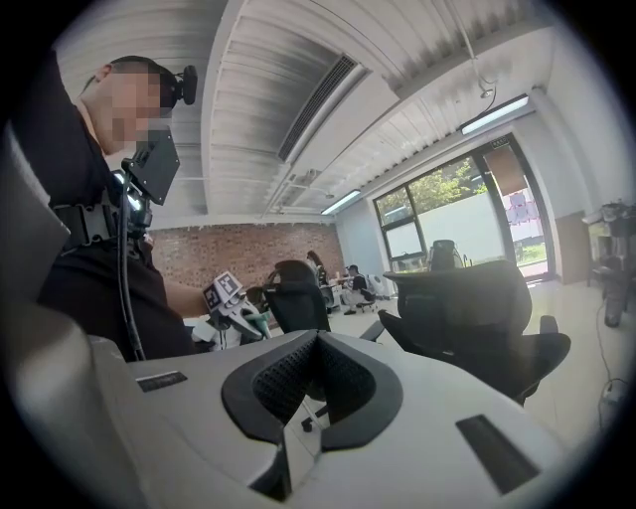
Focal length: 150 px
Measured from the camera, point 336,274 sits behind point 370,313 by 1.9 meters.
Looking at point 271,176 and point 335,115, the camera sits closer to point 335,115.
A straight line from point 335,115 to point 247,201 would be 3.2 meters long.
